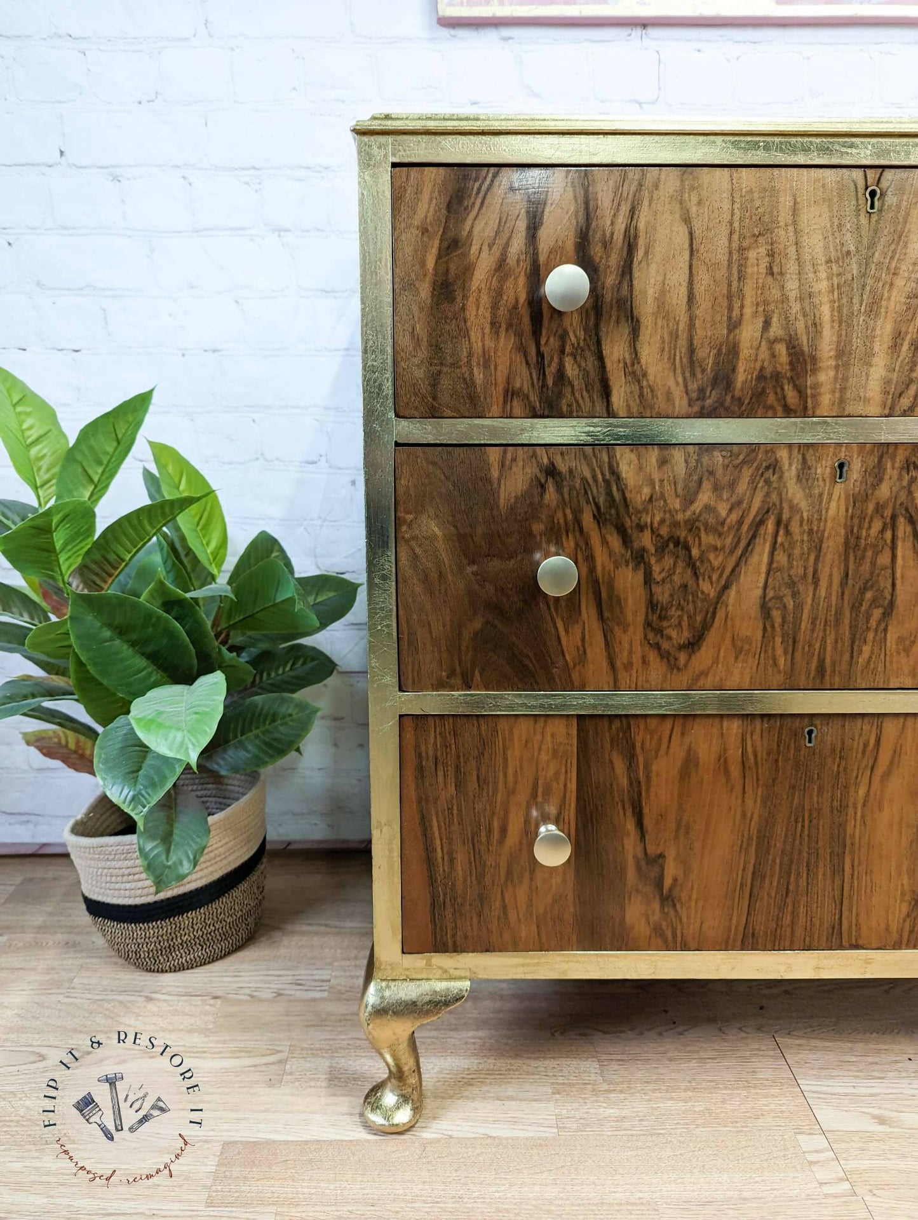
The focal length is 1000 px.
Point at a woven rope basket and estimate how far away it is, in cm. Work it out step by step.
Pixel: (188, 903)
Edge pixels: (90, 915), (263, 840)
Size in the image = sqrt((263 - 90)**2 + (915 - 840)**2) = 189 px
Actual size ~ 17.9 cm
Depth = focal length * actual size / size in the image = 1000 * 17.9 / 189 = 94.7 cm
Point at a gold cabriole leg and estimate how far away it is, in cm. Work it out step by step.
Pixel: (399, 1039)
Edge pixels: (387, 1132), (411, 978)
Size in the image = sqrt((411 - 387)**2 + (1132 - 978)**2) = 156 px
Actual size ~ 12.0 cm
Depth = focal length * actual size / size in the image = 1000 * 12.0 / 156 = 76.9 cm
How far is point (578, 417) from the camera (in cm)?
70.9
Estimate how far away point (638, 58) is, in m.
1.036
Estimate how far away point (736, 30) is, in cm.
102.8
